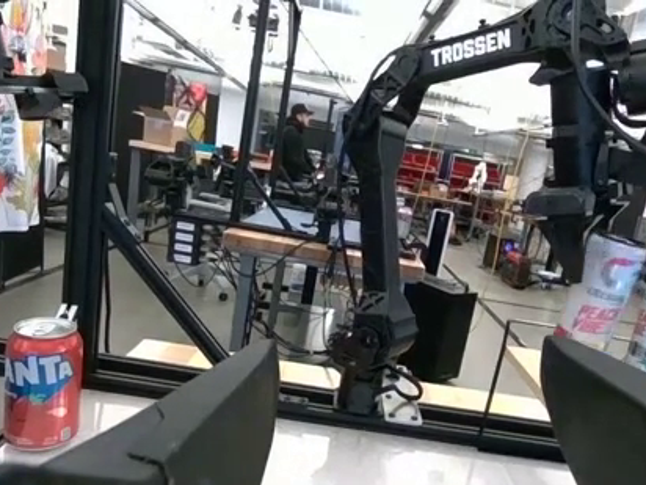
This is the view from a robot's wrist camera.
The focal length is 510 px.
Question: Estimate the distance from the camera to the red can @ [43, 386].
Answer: The depth is 47.3cm.

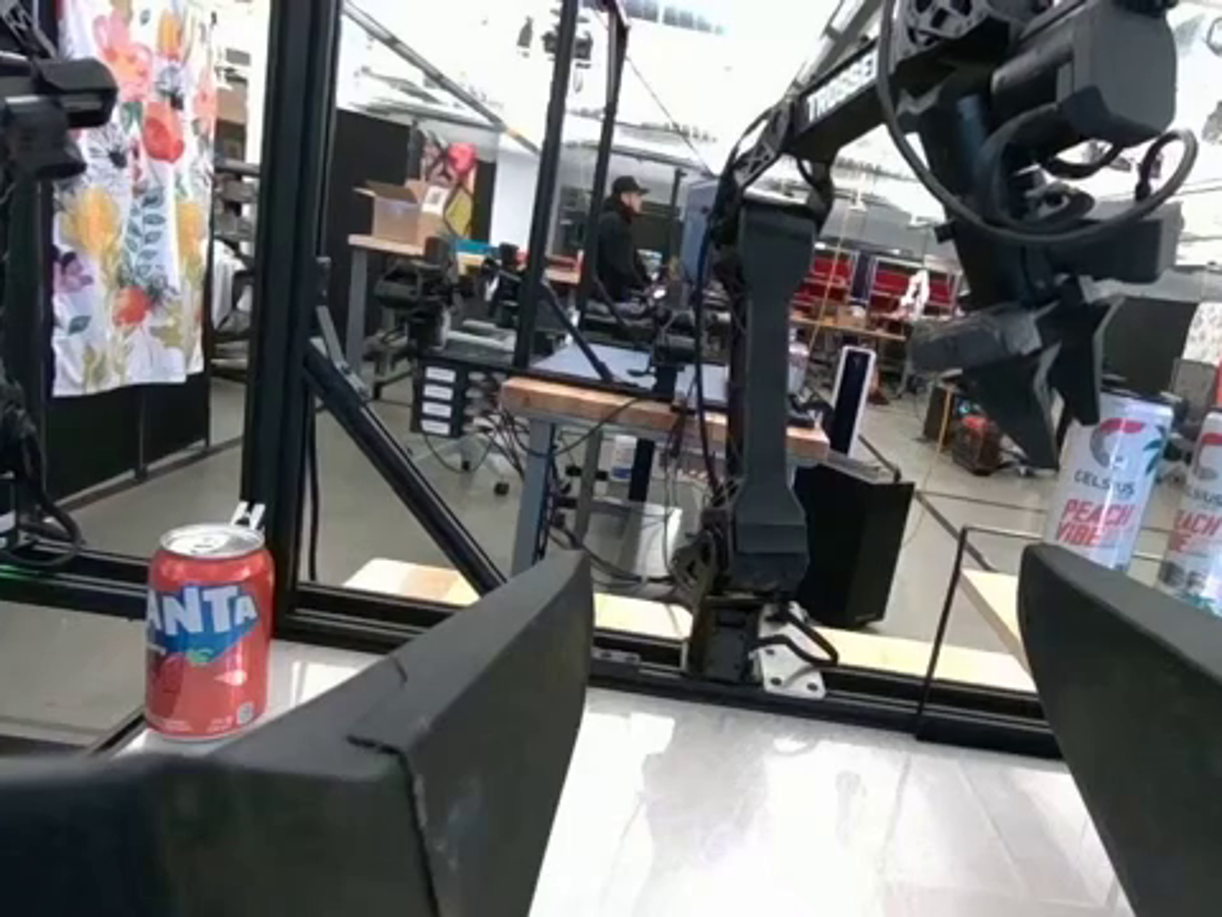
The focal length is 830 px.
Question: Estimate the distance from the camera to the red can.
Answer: The depth is 47.2cm.

